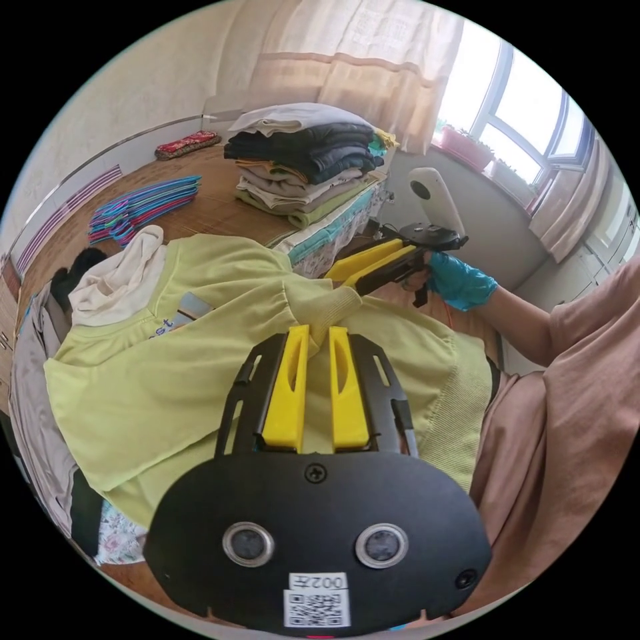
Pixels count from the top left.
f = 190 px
1. Work out how far the spot at (211,307) is from the camera's viewpoint. Answer in millimetres. Roughly is fine. Say it as you would aloud.
Two hundred eighty-one millimetres
2. How far away from the viewer does the spot at (185,402) sit, in millimetres? Roughly is fine. Say it as you would aloud.
Two hundred millimetres
3. Relative to the spot at (379,431), how far back does the spot at (357,205) sit, in millimetres? Roughly is fine. Say it as you would aloud.
Seven hundred thirty-five millimetres
4. Need the closer of the spot at (205,237) and the spot at (405,201) to the camera.
The spot at (205,237)
5. What's the z-distance of the spot at (287,174) from the camera, in millimetres? Roughly is fine. Say it as you would aloud.
Four hundred fourteen millimetres
